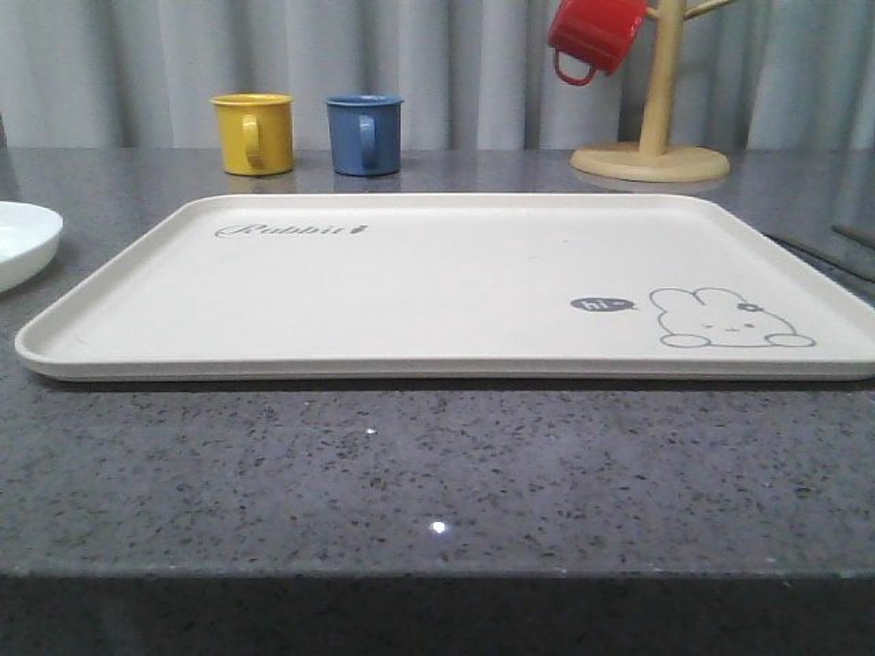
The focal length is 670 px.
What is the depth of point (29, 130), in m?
0.768
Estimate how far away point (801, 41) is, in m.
0.734
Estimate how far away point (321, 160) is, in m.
0.776
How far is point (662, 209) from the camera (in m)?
0.503
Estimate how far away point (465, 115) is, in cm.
81.6
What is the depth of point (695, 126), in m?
0.772
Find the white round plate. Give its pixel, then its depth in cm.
(29, 234), 45.0 cm
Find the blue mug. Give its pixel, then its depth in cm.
(365, 129), 60.4 cm
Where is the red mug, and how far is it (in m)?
(602, 33), 0.605 m
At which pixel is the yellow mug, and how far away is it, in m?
(254, 130), 0.605 m
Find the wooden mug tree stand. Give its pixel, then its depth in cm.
(654, 160), 66.3 cm
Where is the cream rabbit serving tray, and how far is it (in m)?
(773, 309), 0.343 m
